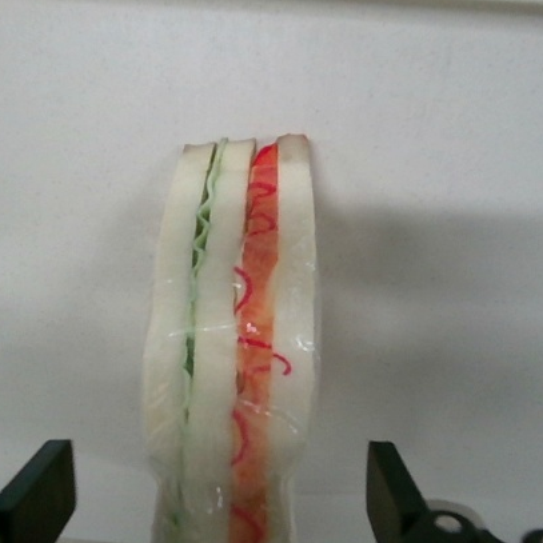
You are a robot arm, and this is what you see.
In the gripper's frame, the sandwich @ (235,384) sits relative to its pointing line, up or down, at 3.2 centimetres up.
Looking through the camera, the sandwich @ (235,384) is about 13.0 centimetres away.
To be in line with the sandwich @ (235,384), the fingertips should slide 0.5 centimetres right.
